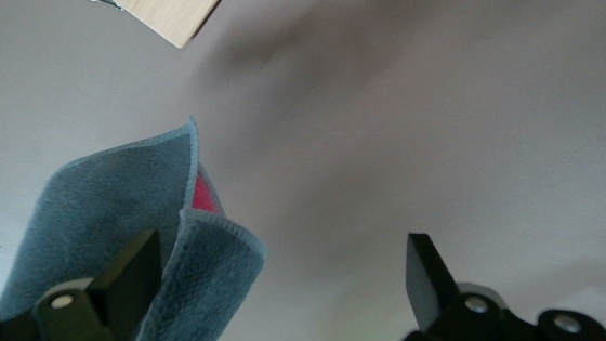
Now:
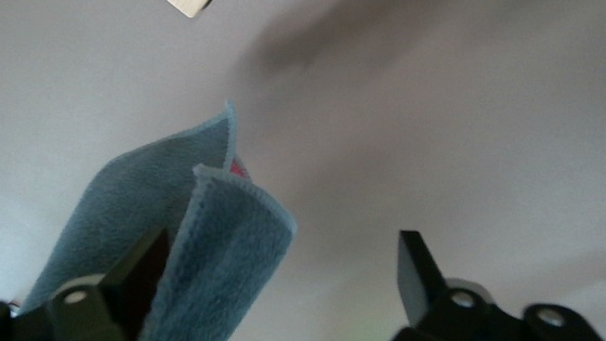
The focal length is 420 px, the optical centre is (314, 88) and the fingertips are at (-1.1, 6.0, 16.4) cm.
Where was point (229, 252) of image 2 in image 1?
[211, 289]
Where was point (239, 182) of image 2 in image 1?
[222, 222]
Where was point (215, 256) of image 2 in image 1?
[197, 294]
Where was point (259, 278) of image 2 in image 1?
[234, 308]
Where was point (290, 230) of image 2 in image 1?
[264, 260]
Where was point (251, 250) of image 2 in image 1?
[230, 284]
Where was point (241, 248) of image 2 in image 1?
[222, 284]
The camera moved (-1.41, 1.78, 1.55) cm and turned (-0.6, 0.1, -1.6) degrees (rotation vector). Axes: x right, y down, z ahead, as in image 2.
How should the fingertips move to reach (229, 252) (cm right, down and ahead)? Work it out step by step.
Match in image 1: (211, 289)
Lens distortion: small
With the camera's turn undone = (211, 289) rotated by (0.6, -0.1, 1.6) degrees = (205, 281)
Disparity in y = 281 - 252 = 29 px
Pixels from centre = 281 - 88 = 193 px
Depth = (focal length × move down - pixels from centre × move ahead) / disparity = (420 × 1.78 - 193 × 1.55) / 29 = (747.6 - 299.15) / 29 = 448.45 / 29 = 15.5 cm
Right of the camera = (x - centre x) × depth / focal length = (229 - 314) × 15.5 / 420 = -3.1 cm
Down from the camera = (y - centre y) × depth / focal length = (252 - 88) × 15.5 / 420 = 6.1 cm
From the fingertips = (right, down, depth) - fingertips = (-3.1, 6.1, 15.5) - (-1.1, 6.0, 16.4) = (-2.0, 0.1, -0.9) cm
Between the fingers? maybe
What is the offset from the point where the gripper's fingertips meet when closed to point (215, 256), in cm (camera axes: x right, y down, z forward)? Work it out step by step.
Match in image 1: (197, 294)
Lens distortion: small
With the camera's turn undone = (197, 294) rotated by (0.6, -0.1, 1.6) degrees = (191, 285)
Disparity in y = 285 - 256 = 29 px
Pixels from centre = 285 - 88 = 197 px
Depth = (focal length × move down - pixels from centre × move ahead) / disparity = (420 × 1.78 - 197 × 1.55) / 29 = (747.6 - 305.35) / 29 = 442.25 / 29 = 15.2 cm
Right of the camera = (x - centre x) × depth / focal length = (215 - 314) × 15.2 / 420 = -3.6 cm
Down from the camera = (y - centre y) × depth / focal length = (256 - 88) × 15.2 / 420 = 6.1 cm
From the fingertips = (right, down, depth) - fingertips = (-3.6, 6.1, 15.2) - (-1.1, 6.0, 16.4) = (-2.5, 0.1, -1.2) cm
Between the fingers? maybe
